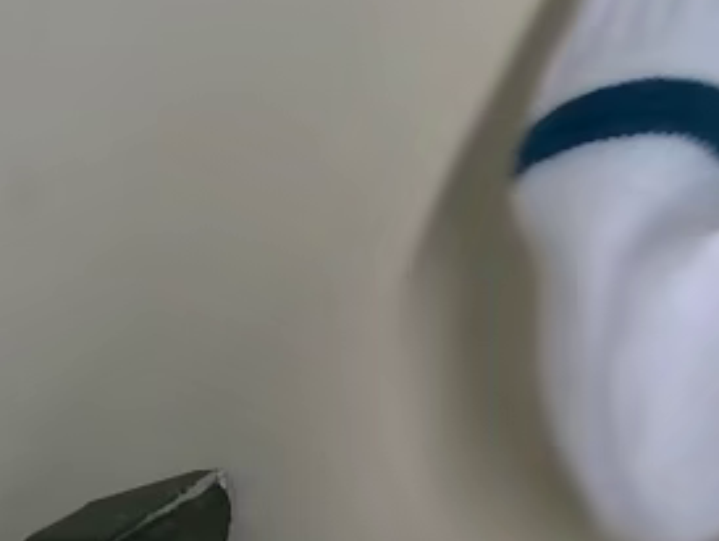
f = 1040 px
I want to know how far the spot at column 350, row 379 is from the camera.
a) 11.6 cm
b) 3.5 cm
c) 6.3 cm
a

I want to know how far the spot at column 384, row 342 is from the camera.
a) 11.8 cm
b) 22.2 cm
a

I want to know how far the spot at column 457, row 513 is from the camera.
a) 23.4 cm
b) 11.1 cm
c) 49.1 cm
b

